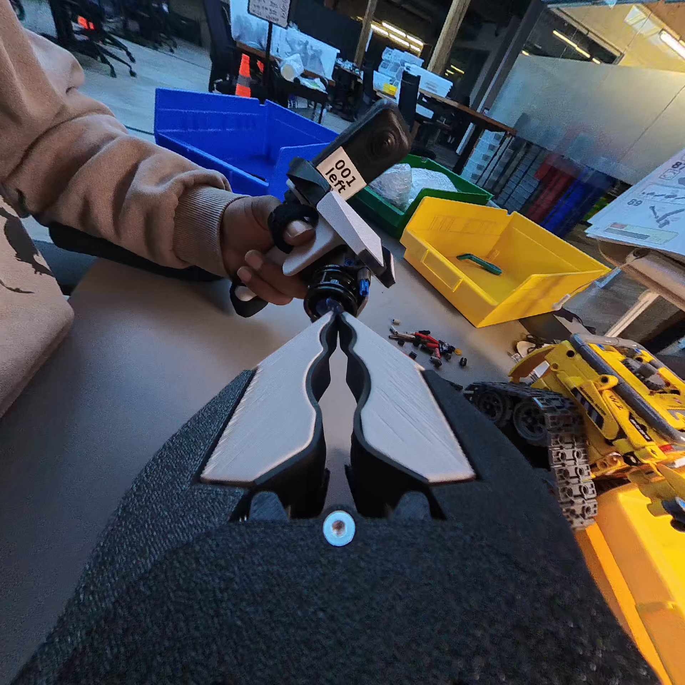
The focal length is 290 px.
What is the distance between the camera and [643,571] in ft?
0.60

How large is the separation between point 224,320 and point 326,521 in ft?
0.85

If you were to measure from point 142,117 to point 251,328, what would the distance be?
331.3 cm

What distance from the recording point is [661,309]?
6.184 feet

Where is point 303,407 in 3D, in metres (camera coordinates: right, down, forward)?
(-0.011, 0.018, 0.081)

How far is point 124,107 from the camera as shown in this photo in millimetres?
2479

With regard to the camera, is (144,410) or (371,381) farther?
(144,410)

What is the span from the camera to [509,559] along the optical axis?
0.05 metres

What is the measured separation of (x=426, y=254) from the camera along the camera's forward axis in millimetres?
447

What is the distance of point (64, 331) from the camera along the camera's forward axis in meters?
0.21

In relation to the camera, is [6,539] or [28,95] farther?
[28,95]

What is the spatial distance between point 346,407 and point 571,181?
539.4 cm

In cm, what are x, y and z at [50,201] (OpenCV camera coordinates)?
(-24.8, -12.0, 24.4)

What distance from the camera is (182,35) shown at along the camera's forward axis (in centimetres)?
471.9

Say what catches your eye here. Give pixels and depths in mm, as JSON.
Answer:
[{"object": "instruction sheet", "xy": [648, 207], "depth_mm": 311}, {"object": "grey table", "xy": [130, 352], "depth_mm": 228}, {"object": "yellow tracked toy vehicle", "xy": [593, 407], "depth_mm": 196}]

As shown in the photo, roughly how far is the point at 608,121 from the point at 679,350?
2906 millimetres

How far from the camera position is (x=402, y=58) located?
4100 millimetres

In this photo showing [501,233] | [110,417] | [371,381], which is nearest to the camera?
[371,381]
